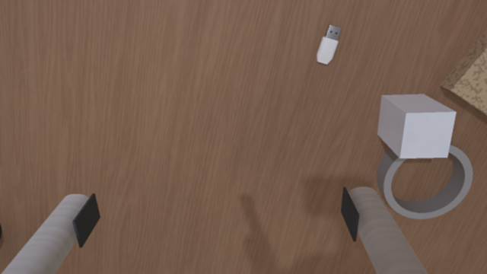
The along-axis distance from the fingertips to the plug works out to 10in.
To grasp the roll of tape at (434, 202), the jaws have to slide right.
The side offset from the fingertips to the block at (415, 125) works out to 6in right.
The distance separating the spot at (151, 36) from the fingertips is 11in.
The gripper's remaining advance to be level with the roll of tape is 9in.
From the end effector fingertips to the spot at (472, 117) it is 14in.
The distance from the fingertips to the spot at (28, 124) is 14in.
